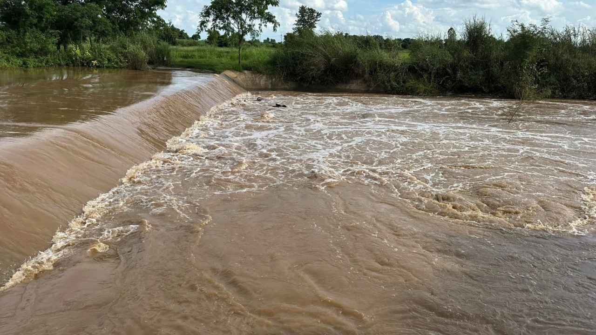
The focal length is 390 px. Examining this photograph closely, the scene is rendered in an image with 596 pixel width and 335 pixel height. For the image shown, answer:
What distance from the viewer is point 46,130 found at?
621 centimetres

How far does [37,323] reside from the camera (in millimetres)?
3102

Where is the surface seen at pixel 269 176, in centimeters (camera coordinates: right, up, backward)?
(-49, -15, -675)

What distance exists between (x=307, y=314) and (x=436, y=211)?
9.21 feet

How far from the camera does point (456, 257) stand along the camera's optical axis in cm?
418

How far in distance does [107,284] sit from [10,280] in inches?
32.9

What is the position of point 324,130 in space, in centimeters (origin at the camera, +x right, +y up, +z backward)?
(72, 99, -1059)

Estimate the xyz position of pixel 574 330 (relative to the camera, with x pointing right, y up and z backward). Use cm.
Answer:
(221, -130, -313)

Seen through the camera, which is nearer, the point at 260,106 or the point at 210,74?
the point at 260,106

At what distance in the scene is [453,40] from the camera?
19.7 meters

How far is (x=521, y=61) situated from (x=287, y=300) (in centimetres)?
1754

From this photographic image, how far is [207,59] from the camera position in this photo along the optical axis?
71.4ft

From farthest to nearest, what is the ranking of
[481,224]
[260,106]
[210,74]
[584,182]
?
[210,74]
[260,106]
[584,182]
[481,224]

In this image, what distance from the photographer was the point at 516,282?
376 cm

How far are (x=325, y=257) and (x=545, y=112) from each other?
12.7 metres

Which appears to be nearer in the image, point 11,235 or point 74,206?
point 11,235

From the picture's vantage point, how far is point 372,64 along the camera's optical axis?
19.3 metres

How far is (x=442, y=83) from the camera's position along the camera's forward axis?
61.9 feet

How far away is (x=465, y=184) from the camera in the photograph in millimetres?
6367

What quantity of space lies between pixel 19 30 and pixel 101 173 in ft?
49.7

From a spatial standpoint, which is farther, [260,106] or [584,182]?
[260,106]

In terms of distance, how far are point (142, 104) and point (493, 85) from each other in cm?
1558

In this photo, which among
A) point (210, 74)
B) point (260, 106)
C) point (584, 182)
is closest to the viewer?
point (584, 182)
